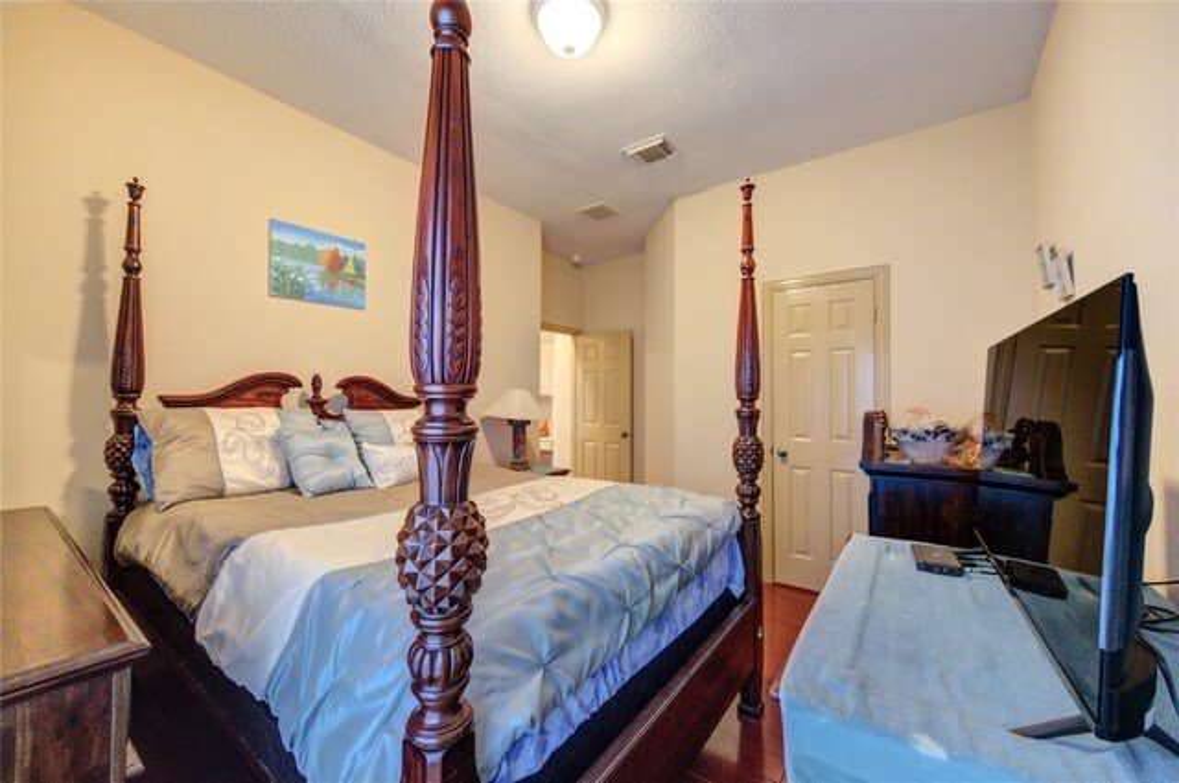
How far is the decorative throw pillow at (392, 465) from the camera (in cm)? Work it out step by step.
Endpoints: (361, 458), (417, 458)
Real size ≈ 28.6 cm
Apparent size = 417 - 361 = 56 px
Focal length ≈ 470 px
Depth = focal length * real size / apparent size = 470 * 28.6 / 56 = 240.0 cm
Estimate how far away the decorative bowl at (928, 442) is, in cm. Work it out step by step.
Endpoints: (894, 440), (958, 432)
Real size ≈ 31.5 cm
Apparent size = sqrt((958 - 894)^2 + (440 - 432)^2) = 64 px
Depth = focal length * real size / apparent size = 470 * 31.5 / 64 = 231.3 cm
